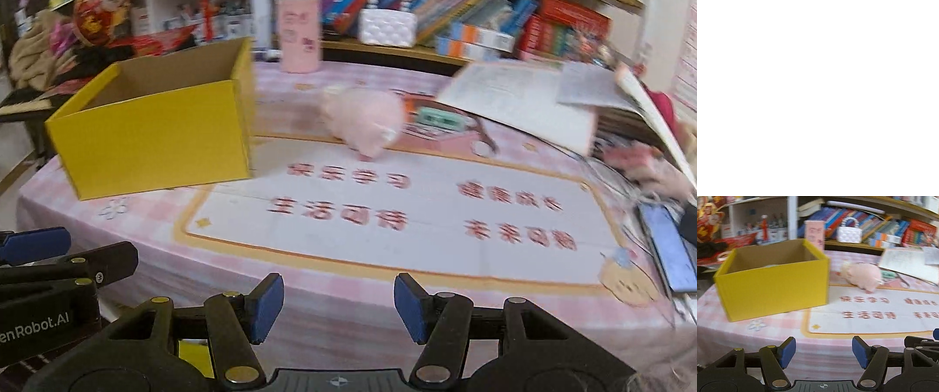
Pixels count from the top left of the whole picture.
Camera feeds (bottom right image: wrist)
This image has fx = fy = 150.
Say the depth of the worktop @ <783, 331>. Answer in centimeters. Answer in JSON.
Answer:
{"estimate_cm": 29.4}
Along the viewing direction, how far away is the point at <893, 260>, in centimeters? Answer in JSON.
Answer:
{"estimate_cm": 61.2}
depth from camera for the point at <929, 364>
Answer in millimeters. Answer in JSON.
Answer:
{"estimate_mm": 63}
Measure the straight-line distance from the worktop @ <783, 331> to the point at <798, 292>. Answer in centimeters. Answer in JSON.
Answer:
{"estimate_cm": 8.9}
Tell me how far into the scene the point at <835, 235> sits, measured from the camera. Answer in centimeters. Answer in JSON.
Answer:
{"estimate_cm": 79.7}
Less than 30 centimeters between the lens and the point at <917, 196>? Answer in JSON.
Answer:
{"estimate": false}
